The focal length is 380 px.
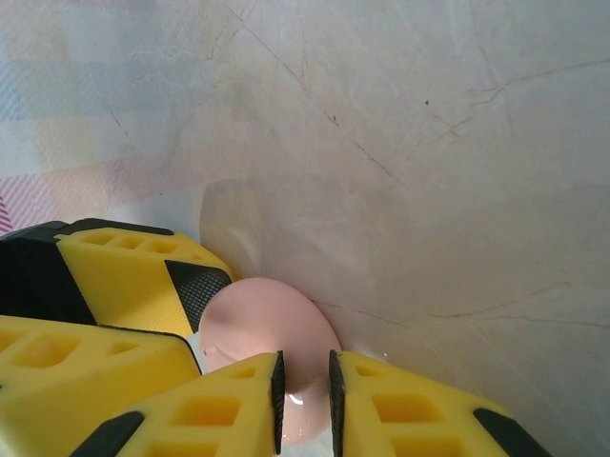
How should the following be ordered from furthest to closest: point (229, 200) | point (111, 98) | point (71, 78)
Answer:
point (71, 78)
point (111, 98)
point (229, 200)

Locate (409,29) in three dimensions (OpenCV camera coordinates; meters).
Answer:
(0.020, -0.036, 0.067)

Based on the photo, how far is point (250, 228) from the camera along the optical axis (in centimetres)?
12.0

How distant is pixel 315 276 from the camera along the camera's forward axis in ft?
0.343

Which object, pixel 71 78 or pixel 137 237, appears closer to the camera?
pixel 137 237

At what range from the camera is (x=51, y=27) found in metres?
0.197

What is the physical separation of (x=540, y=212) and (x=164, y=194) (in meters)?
0.138

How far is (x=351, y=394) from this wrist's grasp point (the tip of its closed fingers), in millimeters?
27

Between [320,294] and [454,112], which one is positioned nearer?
[454,112]

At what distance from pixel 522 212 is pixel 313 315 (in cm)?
5.7

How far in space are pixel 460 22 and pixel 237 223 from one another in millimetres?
86

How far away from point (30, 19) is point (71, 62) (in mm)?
61

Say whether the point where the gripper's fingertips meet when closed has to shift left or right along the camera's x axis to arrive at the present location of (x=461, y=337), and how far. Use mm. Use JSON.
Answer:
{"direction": "right", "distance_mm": 32}

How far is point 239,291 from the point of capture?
11.0 centimetres

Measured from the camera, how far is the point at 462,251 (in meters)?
0.072

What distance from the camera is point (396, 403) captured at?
0.069 meters

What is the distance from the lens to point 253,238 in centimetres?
12.1

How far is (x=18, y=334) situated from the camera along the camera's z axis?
0.275 ft

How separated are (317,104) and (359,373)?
0.199ft

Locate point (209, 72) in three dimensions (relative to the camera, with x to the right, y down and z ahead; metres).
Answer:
(-0.027, -0.047, 0.112)

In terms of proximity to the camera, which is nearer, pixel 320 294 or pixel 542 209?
pixel 542 209

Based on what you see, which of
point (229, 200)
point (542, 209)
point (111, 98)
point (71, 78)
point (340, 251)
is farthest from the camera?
point (71, 78)

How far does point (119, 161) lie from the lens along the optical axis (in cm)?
18.3

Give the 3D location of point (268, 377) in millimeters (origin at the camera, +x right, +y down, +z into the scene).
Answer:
(-6, 29, 74)

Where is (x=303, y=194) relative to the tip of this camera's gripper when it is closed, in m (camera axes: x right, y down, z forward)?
(-0.001, -0.044, 0.006)

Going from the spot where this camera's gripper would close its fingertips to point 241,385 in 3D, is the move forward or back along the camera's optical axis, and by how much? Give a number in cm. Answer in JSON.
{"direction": "back", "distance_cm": 2.1}

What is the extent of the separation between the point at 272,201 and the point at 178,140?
0.052m
